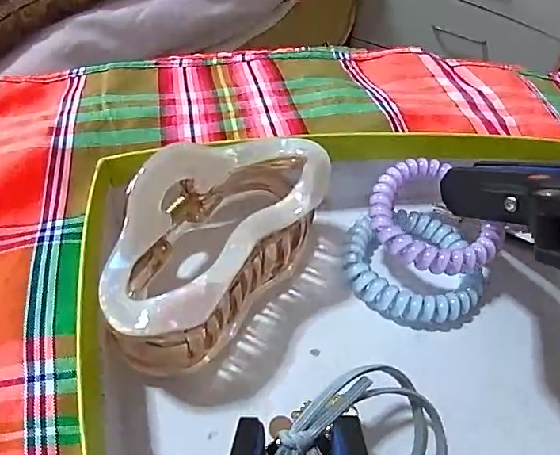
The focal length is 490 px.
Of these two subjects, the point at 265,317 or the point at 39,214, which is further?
the point at 39,214

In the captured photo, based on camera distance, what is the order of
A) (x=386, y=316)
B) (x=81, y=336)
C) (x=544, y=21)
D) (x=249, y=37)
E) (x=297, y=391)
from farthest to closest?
(x=544, y=21), (x=249, y=37), (x=386, y=316), (x=297, y=391), (x=81, y=336)

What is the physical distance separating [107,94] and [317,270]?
0.489 ft

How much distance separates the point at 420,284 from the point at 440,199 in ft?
0.153

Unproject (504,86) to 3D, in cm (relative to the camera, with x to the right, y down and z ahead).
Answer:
(14.8, -9.9, 29.4)

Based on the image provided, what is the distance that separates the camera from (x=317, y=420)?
0.116 meters

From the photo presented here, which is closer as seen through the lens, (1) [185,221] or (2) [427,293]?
(1) [185,221]

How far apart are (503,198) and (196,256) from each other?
0.100 meters

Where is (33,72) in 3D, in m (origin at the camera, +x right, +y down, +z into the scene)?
(-0.206, -0.138, 0.361)

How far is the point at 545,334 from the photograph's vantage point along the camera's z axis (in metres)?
0.163

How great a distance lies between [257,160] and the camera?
164 mm

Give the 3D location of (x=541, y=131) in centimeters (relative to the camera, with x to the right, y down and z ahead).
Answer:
(15.8, -6.4, 26.5)

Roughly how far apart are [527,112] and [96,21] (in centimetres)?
36.7

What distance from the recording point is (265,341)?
15.2 cm

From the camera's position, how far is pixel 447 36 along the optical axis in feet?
2.658

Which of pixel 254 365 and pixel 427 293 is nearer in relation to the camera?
pixel 254 365

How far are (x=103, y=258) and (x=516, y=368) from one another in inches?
5.64

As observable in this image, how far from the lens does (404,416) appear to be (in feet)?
0.444

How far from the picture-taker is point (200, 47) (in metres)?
0.529

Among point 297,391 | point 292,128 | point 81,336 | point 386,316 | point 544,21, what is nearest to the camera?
point 81,336

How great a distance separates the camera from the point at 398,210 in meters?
0.197

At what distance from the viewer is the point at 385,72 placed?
281 mm

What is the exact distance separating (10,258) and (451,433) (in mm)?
168
